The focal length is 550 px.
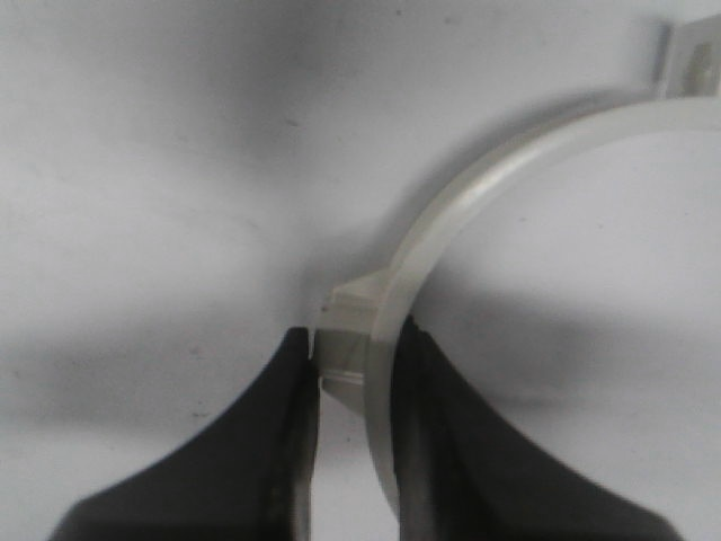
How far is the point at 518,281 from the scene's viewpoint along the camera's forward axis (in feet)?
0.440

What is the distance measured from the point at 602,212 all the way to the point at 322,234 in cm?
6.7

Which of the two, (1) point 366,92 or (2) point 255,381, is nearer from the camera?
(2) point 255,381

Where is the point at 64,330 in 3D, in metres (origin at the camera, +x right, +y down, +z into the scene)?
(-0.064, 0.018, 0.121)

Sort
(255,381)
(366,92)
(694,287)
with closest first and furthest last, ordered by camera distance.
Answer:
(255,381), (366,92), (694,287)

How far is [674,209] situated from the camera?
135 millimetres

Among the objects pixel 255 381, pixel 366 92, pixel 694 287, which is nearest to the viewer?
pixel 255 381

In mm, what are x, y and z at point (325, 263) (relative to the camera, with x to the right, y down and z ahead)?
(-8, 4, 125)

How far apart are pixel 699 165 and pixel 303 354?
10.3 cm

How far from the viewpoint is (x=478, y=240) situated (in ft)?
0.425

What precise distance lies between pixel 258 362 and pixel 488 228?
62 mm

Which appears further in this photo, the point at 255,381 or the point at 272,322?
the point at 272,322

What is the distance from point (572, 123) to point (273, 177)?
63mm

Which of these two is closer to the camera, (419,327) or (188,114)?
(188,114)

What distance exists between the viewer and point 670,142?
130 mm

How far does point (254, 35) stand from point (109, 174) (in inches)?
1.59

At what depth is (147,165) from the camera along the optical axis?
4.47 inches

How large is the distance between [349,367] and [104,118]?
2.83 inches

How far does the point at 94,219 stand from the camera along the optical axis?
11.5 cm

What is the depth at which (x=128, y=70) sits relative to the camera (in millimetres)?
108

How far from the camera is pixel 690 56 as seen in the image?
120 millimetres

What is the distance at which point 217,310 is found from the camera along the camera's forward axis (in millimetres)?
125

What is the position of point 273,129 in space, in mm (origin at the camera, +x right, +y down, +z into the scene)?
(-18, -24, 115)
